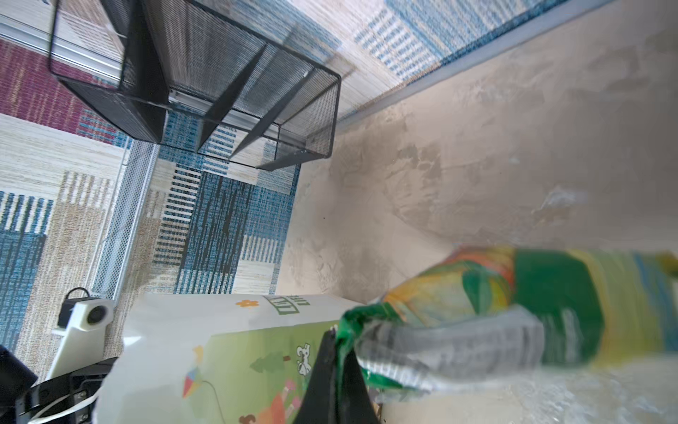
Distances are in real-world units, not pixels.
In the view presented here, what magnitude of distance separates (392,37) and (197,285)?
2.298ft

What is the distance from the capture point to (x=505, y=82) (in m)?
0.23

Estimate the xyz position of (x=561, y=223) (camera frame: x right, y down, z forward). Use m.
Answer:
(0.170, 0.010, 0.179)

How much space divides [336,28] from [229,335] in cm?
36.4

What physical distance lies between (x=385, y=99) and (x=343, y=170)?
0.469 ft

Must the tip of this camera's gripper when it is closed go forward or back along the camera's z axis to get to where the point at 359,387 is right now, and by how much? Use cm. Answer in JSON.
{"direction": "back", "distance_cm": 2.9}

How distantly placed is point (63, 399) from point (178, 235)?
1.353 ft

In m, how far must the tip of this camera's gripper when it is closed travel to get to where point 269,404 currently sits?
0.14

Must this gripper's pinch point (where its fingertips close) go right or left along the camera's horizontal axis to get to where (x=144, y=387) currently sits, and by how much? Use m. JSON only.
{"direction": "left", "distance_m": 0.125}

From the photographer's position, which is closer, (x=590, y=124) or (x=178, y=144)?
(x=590, y=124)

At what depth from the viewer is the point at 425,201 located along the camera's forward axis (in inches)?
11.36

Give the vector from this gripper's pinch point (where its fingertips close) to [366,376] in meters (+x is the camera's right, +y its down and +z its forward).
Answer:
(0.016, 0.024, 0.020)

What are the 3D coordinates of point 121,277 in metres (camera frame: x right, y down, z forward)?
(-0.496, 0.149, 0.553)

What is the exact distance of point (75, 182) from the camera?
1.736 feet

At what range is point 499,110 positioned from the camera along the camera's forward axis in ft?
0.77

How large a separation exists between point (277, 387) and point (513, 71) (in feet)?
1.13

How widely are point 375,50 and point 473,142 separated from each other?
0.20 metres

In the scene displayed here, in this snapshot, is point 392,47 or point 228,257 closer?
point 392,47

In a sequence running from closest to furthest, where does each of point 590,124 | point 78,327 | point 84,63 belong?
point 590,124 < point 78,327 < point 84,63

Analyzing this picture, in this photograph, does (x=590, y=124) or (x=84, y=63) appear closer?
(x=590, y=124)

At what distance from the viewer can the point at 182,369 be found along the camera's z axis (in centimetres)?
17.4

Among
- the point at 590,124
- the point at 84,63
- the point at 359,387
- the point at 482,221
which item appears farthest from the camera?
the point at 84,63

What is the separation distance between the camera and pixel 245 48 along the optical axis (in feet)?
1.33

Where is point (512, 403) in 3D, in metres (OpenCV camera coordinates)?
(0.136, 0.139, 0.182)

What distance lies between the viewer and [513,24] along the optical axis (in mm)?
254

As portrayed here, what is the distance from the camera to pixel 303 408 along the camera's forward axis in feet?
0.20

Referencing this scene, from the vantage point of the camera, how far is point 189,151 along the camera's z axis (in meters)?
0.64
